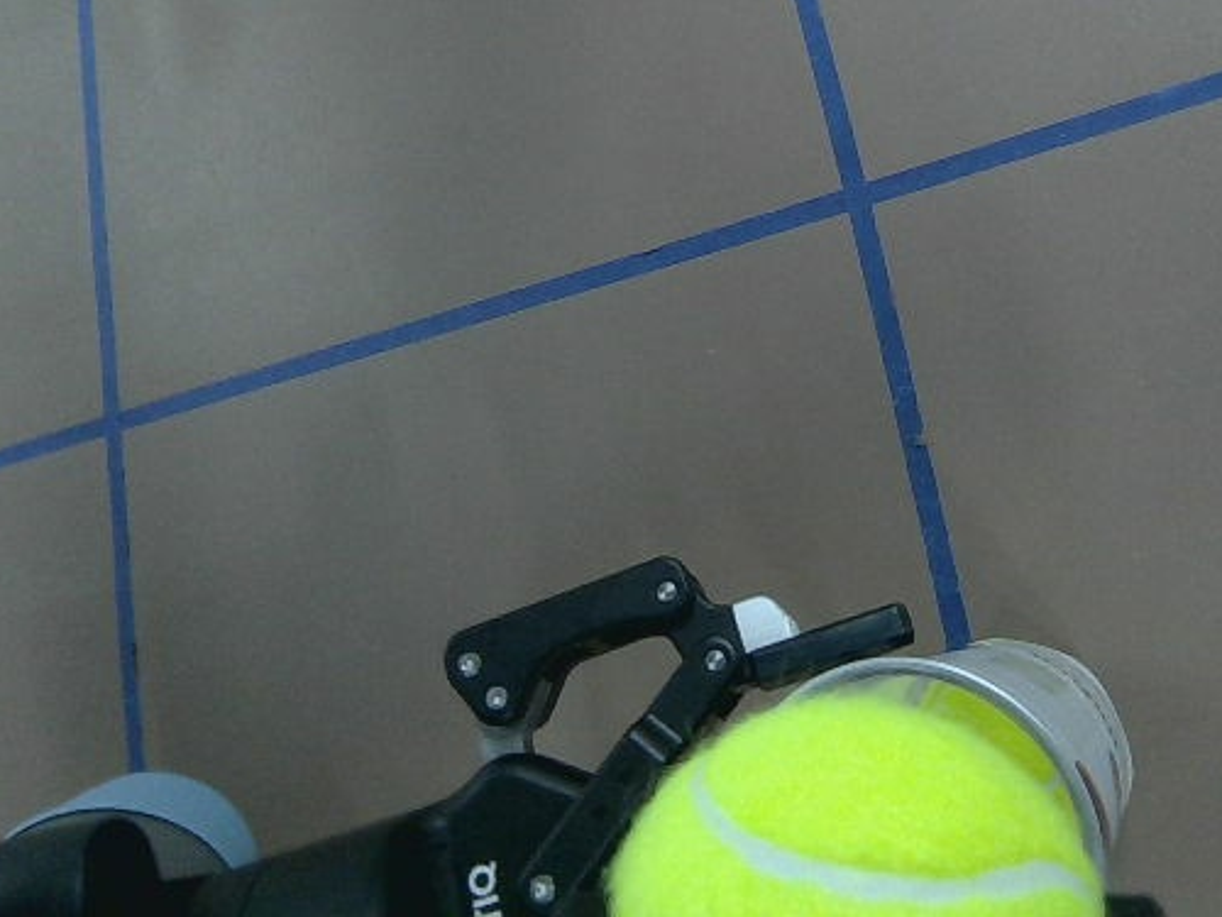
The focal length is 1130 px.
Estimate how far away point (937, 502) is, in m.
0.439
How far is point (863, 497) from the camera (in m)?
0.448
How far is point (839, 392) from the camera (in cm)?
45.8
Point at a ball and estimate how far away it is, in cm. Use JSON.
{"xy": [844, 805], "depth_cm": 12.6}
